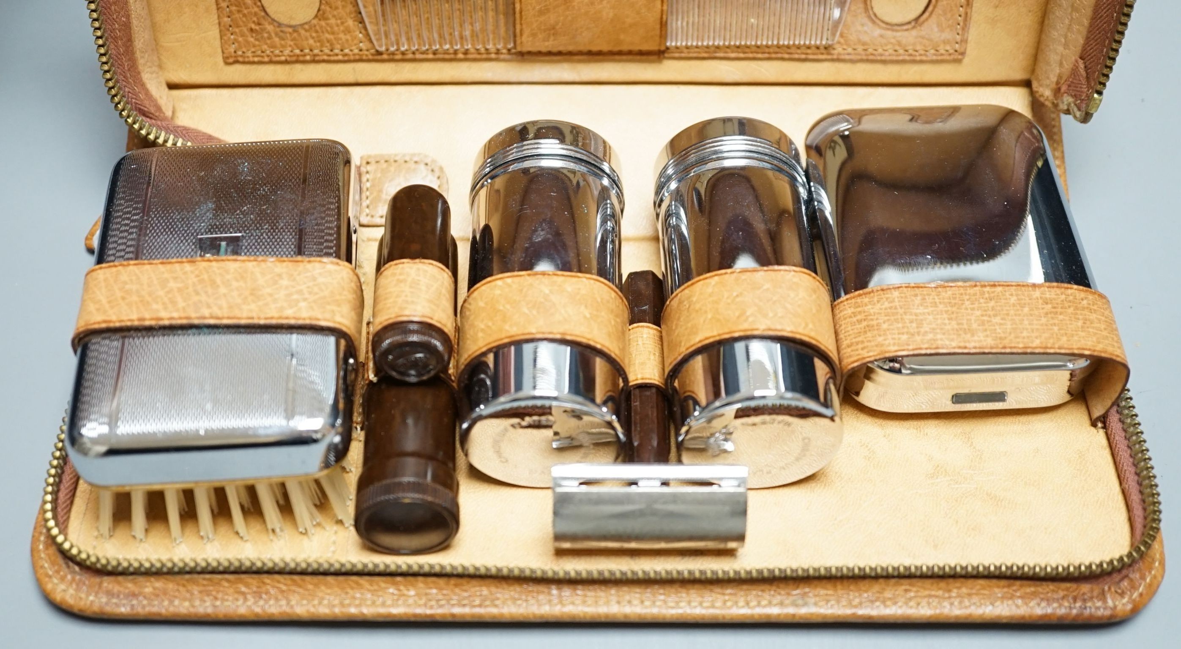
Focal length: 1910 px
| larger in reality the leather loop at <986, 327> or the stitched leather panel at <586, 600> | The stitched leather panel. |
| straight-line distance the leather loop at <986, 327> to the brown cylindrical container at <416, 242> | 5 in. |
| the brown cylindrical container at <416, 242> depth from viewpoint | 17 in. |
